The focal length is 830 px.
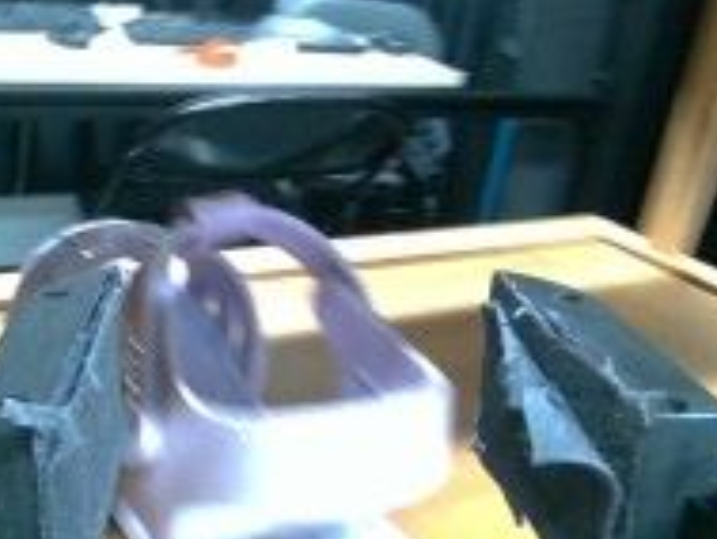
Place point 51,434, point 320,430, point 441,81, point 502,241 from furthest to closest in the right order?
point 441,81 → point 502,241 → point 320,430 → point 51,434

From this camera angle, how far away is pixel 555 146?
159.7 centimetres

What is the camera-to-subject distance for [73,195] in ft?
5.287

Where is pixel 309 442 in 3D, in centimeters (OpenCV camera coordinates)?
(-0.9, 3.0, 14.3)

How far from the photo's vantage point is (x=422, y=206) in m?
2.150

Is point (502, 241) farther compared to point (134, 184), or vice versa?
point (134, 184)

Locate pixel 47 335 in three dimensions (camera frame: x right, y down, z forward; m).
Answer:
(-0.033, 0.007, 0.084)

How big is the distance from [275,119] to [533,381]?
110.8 centimetres

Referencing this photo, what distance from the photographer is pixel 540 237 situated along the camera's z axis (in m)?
0.432

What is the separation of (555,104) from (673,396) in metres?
1.391

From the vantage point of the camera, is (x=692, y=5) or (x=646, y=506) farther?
(x=692, y=5)

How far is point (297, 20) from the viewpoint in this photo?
1664 mm

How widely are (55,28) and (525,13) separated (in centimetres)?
82.0

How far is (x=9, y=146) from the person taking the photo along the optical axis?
1.723m

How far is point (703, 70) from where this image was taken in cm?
39.6

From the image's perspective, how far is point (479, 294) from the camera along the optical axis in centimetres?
36.1

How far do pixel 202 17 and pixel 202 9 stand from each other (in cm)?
8.2
